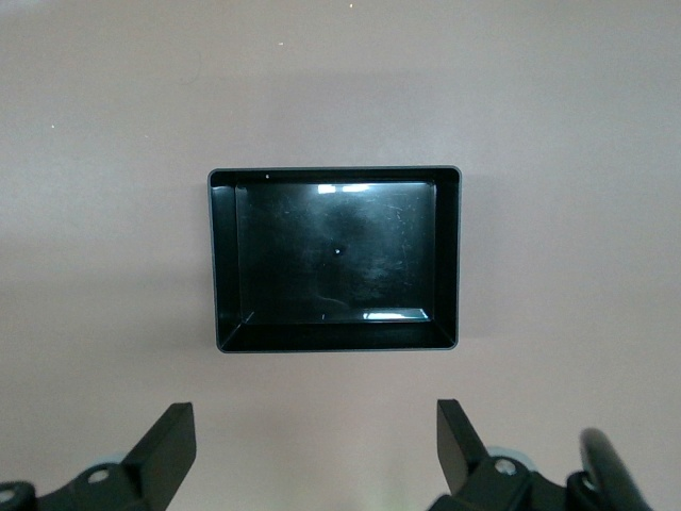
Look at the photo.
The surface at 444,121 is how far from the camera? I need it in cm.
60.8 cm
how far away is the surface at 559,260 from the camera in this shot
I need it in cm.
63.3 cm
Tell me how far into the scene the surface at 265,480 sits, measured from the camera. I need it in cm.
68.5 cm
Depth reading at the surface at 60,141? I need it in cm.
61.6 cm
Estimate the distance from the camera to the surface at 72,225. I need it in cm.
63.2 cm
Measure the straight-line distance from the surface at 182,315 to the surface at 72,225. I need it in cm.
21.8 cm
